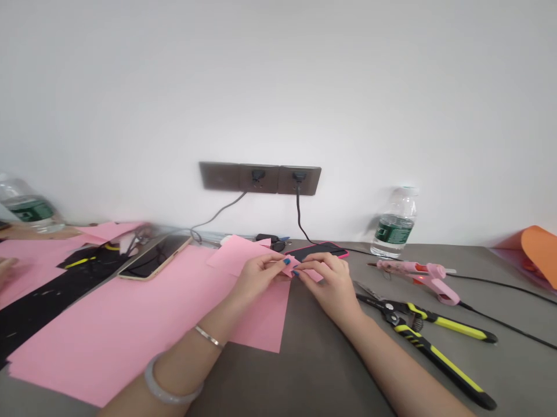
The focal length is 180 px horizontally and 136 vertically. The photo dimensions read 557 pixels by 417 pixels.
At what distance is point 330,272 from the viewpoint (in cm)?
28.3

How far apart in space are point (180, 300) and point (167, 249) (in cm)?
26.5

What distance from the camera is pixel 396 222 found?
1.335ft

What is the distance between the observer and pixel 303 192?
40.2 centimetres

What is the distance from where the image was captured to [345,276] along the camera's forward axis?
294 mm

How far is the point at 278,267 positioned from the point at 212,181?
0.27 metres

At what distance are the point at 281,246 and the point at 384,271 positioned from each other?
0.747 ft

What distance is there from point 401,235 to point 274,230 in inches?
11.46

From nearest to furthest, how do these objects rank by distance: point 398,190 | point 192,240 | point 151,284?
point 151,284 → point 398,190 → point 192,240

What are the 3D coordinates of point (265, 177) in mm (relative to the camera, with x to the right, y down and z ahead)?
(-28, -88, 388)

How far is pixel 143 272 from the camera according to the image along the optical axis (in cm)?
37.7

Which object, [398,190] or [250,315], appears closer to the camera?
[250,315]

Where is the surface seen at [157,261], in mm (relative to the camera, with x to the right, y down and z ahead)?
(-321, 186, 458)

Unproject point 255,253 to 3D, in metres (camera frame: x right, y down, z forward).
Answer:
(-0.055, 0.136, 0.411)

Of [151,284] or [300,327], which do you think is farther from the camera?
[151,284]

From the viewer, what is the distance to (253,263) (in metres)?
0.32

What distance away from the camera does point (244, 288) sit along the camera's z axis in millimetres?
274

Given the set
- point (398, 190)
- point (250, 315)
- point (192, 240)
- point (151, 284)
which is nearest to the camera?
point (250, 315)

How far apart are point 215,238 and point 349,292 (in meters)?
0.35

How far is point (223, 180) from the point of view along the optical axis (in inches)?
15.50

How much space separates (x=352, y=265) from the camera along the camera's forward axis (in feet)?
1.34

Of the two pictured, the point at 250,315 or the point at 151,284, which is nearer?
the point at 250,315

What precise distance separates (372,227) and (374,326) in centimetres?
28.9
